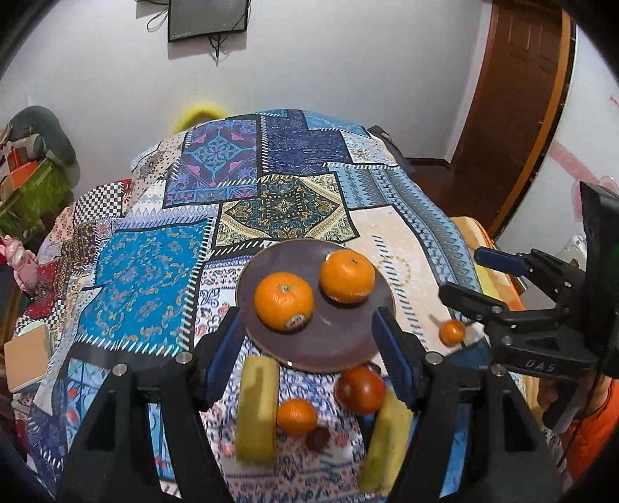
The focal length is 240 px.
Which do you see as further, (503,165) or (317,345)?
(503,165)

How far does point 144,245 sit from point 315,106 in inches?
51.53

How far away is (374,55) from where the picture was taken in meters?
1.090

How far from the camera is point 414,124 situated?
1602 millimetres

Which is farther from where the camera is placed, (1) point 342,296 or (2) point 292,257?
(2) point 292,257

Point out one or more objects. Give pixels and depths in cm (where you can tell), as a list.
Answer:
- dark purple plate (332, 341): 25.4 cm
- small dark fruit (317, 438): 16.2 cm
- wooden door (514, 96)
- small orange (452, 331): 24.9 cm
- red tomato (359, 389): 18.5 cm
- patterned cloth (270, 185): 45.5 cm

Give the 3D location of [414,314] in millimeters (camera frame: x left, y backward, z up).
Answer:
(-139, -288, -87)

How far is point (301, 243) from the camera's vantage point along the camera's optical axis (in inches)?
13.51

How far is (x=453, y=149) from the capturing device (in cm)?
184.2

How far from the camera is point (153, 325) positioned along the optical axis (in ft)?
0.766

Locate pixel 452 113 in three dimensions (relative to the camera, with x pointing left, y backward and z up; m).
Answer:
(-1.268, -1.588, 1.217)

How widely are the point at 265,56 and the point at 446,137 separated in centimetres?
174.5

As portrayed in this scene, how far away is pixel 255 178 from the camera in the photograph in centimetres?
46.3

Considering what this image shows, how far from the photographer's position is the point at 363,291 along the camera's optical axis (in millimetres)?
271

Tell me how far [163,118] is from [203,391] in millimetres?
1428

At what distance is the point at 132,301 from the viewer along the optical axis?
0.820 ft

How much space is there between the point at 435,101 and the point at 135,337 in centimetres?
218.3

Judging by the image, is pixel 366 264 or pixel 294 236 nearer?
pixel 366 264
